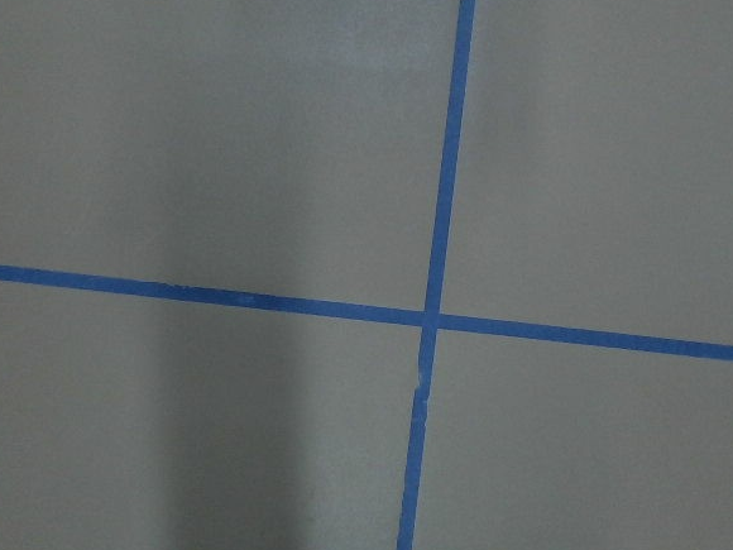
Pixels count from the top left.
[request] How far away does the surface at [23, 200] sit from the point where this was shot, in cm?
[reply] Approximately 37.6 cm.
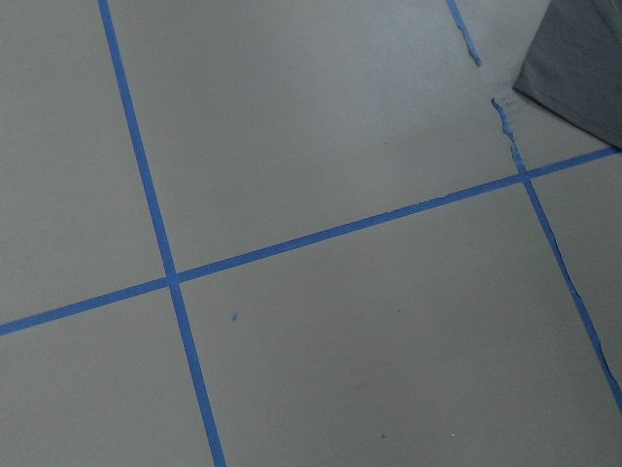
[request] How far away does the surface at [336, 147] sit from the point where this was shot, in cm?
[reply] Approximately 50.1 cm.
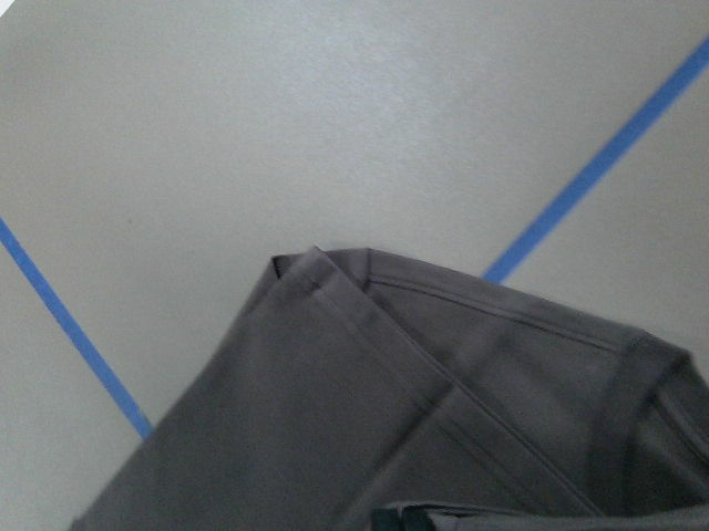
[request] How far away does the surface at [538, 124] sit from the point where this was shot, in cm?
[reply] Approximately 25.1 cm.
